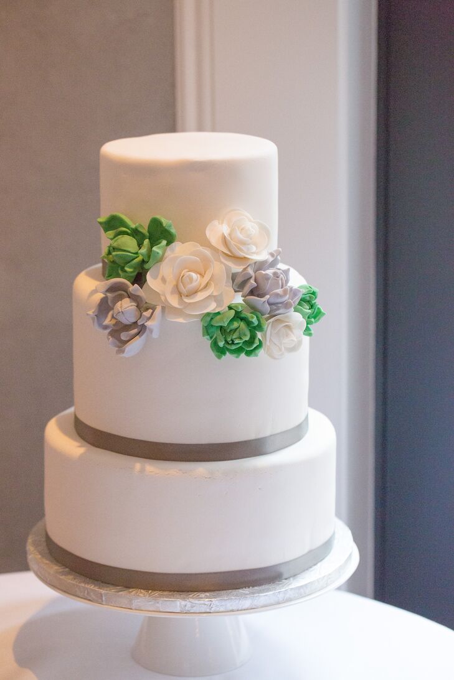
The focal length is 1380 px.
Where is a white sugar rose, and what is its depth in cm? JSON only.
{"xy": [191, 282], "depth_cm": 114.4}
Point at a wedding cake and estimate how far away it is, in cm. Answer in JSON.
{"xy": [191, 381], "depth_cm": 118.1}
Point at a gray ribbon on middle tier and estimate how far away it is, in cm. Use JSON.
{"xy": [190, 448], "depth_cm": 119.4}
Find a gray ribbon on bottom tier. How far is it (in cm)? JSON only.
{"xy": [187, 579], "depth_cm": 119.0}
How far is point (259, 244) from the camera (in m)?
1.18
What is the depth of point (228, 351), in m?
1.16
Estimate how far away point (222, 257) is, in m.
1.17
